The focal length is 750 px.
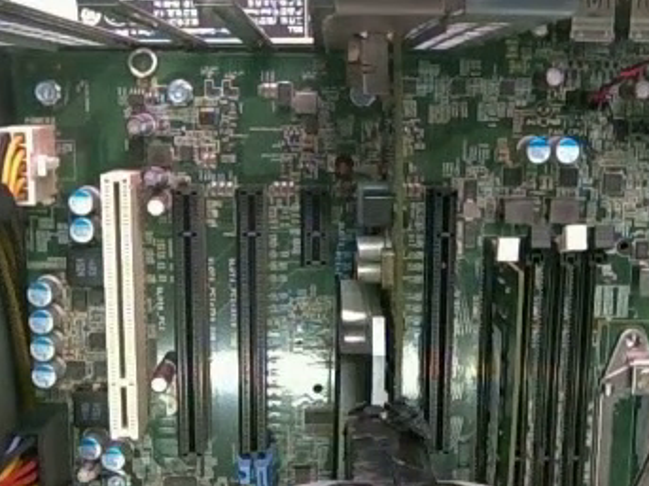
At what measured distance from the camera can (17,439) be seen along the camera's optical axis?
0.766ft

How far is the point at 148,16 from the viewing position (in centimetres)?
15.2

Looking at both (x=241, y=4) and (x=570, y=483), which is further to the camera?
(x=570, y=483)

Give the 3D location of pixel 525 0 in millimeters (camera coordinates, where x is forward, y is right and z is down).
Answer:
(127, 35, -42)

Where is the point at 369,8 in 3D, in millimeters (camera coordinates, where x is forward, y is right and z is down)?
(127, 8, -41)

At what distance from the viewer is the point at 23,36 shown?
18.8 centimetres

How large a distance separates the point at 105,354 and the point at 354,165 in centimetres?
10.5

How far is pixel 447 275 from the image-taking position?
24.3 centimetres

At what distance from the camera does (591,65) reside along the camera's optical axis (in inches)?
9.26

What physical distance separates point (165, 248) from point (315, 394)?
0.070m

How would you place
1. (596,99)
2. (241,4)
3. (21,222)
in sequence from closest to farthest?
1. (241,4)
2. (596,99)
3. (21,222)

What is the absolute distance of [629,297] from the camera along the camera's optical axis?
250 mm

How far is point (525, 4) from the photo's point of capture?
0.418 ft

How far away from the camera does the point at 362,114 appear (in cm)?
23.9

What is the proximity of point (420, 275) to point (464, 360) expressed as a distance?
33 mm

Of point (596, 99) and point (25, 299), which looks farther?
point (25, 299)

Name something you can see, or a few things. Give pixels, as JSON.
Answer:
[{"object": "gpu", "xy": [366, 331]}]

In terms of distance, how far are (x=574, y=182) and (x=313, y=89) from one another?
91mm
